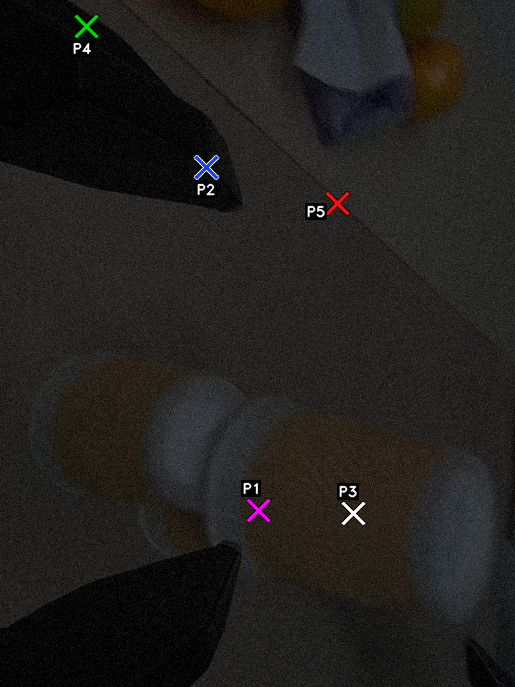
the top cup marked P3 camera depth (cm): 15.2
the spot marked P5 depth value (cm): 39.9
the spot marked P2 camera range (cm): 7.9
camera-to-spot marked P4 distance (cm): 5.9
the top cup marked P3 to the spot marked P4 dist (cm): 13.8
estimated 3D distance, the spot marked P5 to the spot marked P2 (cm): 33.8
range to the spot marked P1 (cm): 17.2
